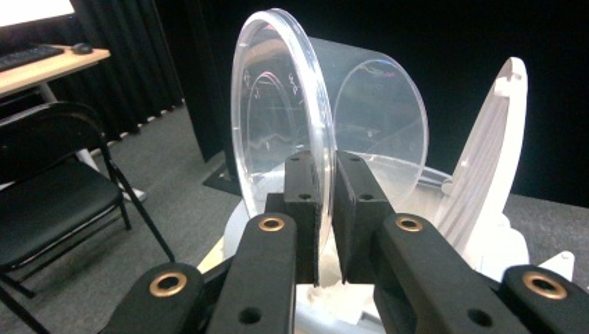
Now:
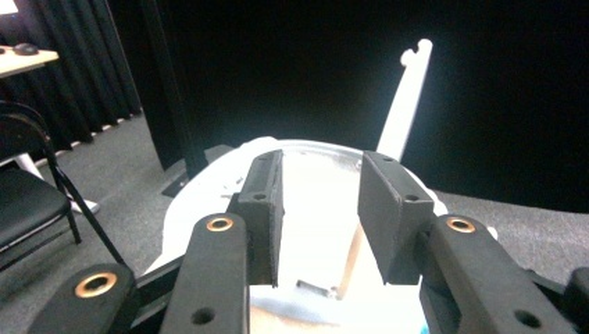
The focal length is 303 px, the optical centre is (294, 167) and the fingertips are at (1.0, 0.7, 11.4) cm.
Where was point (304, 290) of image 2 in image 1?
[367, 323]
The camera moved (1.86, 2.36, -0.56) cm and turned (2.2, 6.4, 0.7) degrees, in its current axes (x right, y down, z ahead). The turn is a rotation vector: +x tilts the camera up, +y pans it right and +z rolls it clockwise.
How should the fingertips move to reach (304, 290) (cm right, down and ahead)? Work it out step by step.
Same point in image 1: (367, 323)
Lens distortion: small
Corrected for the turn = (367, 323) rotated by (-2.2, -6.4, -0.7) degrees = (335, 334)
Parallax in y = 334 - 290 = 44 px
Pixels from centre = 334 - 167 = 167 px
Depth = (focal length · move down - pixels from centre · move ahead) / parallax = (303 · 2.36 - 167 · (-0.56)) / 44 = (715.08 - (-93.52)) / 44 = 808.6 / 44 = 18.4 cm
Right of the camera = (x - centre x) · depth / focal length = (304 - 294) · 18.4 / 303 = 0.6 cm
Down from the camera = (y - centre y) · depth / focal length = (290 - 167) · 18.4 / 303 = 7.5 cm
Offset = (right, down, depth) - fingertips = (0.6, 7.5, 18.4) - (1.0, 0.7, 11.4) = (-0.4, 6.8, 7.0) cm
Would closing now pinch that exact spot? no
